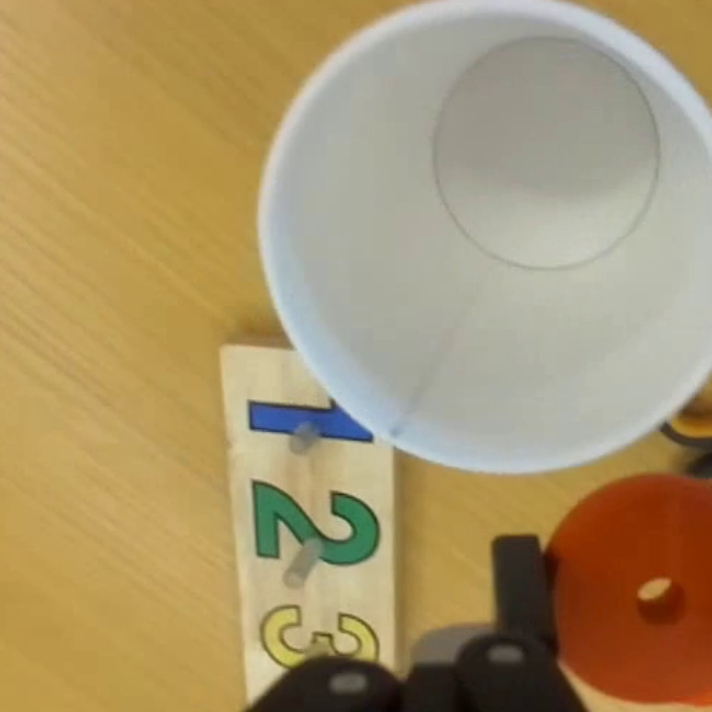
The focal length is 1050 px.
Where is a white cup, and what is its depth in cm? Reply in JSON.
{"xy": [506, 223], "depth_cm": 27.7}
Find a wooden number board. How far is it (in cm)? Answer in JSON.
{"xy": [309, 495], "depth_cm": 33.3}
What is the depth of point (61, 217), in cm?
31.7
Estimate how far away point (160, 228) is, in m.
0.313
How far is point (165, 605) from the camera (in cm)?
37.6
